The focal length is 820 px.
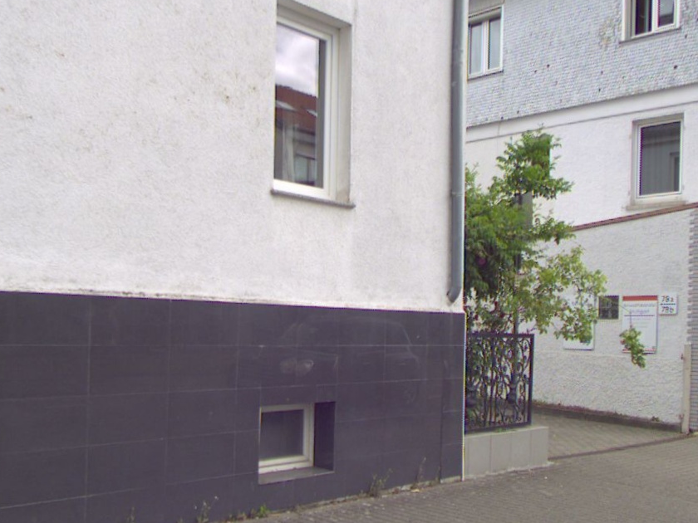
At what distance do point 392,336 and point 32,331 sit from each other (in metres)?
3.32

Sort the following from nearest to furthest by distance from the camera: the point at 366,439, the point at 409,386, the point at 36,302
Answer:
the point at 36,302, the point at 366,439, the point at 409,386

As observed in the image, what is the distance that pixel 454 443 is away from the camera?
7736 millimetres

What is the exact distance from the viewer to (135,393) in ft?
16.7

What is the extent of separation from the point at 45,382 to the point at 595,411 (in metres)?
11.2

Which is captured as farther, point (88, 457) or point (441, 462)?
point (441, 462)

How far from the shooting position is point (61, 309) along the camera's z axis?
15.6 ft

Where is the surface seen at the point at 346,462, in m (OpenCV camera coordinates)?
(-0.03, 1.57, 6.60)

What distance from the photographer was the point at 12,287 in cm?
456

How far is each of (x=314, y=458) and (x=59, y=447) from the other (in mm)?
2517

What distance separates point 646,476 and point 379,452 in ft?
10.8

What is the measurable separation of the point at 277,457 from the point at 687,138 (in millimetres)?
12271

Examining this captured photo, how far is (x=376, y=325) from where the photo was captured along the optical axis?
22.8ft

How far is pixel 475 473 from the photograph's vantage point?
807 cm

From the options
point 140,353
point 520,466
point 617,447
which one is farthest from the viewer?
point 617,447

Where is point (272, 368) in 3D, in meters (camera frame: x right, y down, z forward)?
(-0.57, 0.76, 6.02)

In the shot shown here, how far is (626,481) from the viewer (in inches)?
324

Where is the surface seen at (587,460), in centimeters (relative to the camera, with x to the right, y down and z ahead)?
(266, 216, 936)

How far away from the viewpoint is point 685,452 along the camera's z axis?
1051cm

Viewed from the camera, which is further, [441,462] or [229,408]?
[441,462]

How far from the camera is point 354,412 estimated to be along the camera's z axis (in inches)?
265

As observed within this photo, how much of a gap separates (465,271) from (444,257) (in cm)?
34

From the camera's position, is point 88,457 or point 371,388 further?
point 371,388
